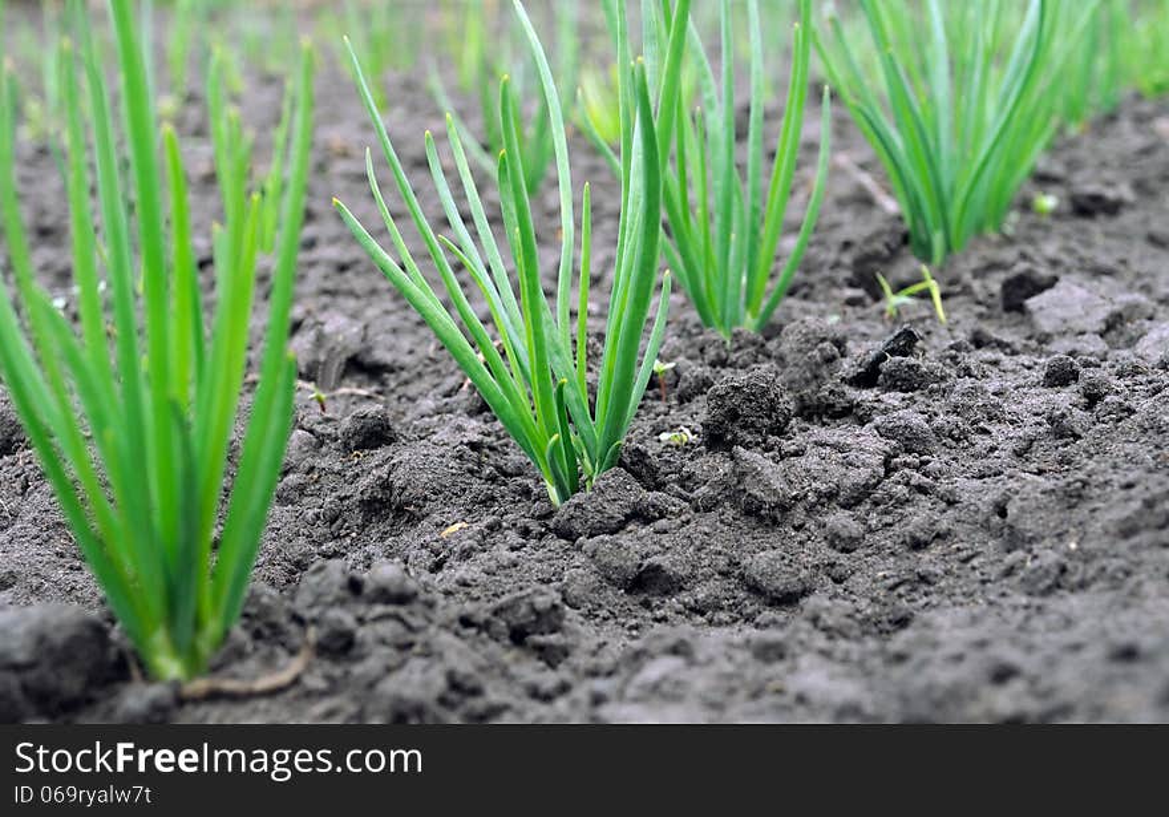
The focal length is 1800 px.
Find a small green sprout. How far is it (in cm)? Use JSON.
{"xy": [910, 294], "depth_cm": 125.1}
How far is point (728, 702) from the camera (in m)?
0.819
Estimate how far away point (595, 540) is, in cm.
95.6
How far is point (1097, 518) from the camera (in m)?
0.891
